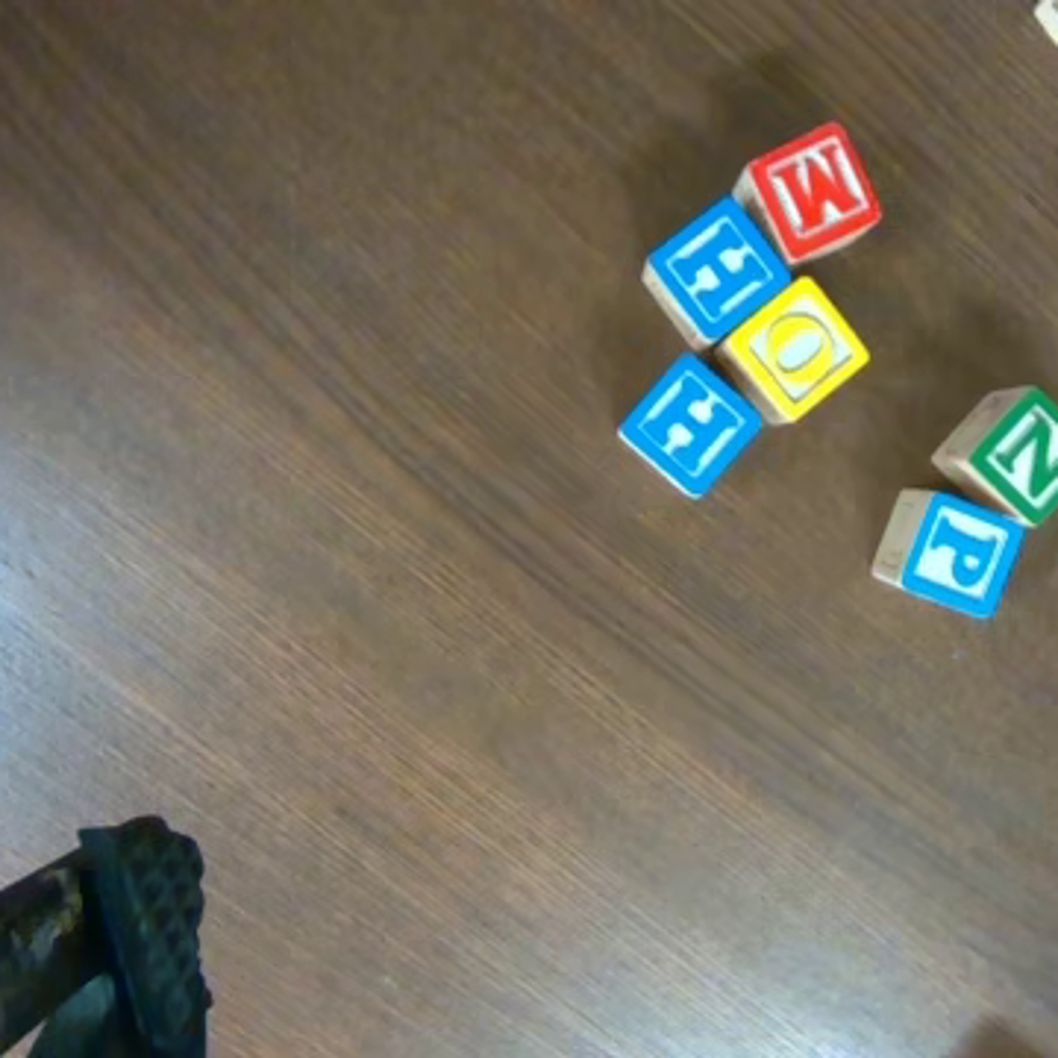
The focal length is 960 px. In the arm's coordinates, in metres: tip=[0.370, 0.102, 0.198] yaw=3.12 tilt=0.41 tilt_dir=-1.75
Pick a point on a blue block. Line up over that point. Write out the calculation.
Blue block: at (697, 424)
Going straight down, the gripper lands at: (621, 607)
Gap right in the picture ≈ 0.021 m
Gap up in the picture ≈ 0.055 m
Picture right, in the arm's axes = (cos(yaw), sin(yaw)) = (cos(3.12), sin(3.12)) = (-1.000, 0.022)
Picture up, in the arm's axes = (-sin(yaw), cos(yaw)) = (-0.022, -1.000)
Move = gap right · picture right + gap up · picture up = 0.021 · (-1.000, 0.022) + 0.055 · (-0.022, -1.000) = (-0.022, -0.055) m
New position = tip + move = (0.370, 0.102) + (-0.022, -0.055) = (0.348, 0.047) m
Distance to move = √((-0.022)² + (-0.055)²) = 0.059 m
Lined up before the move (within 0.02 m)? 0.059 ≥ 0.02, so no
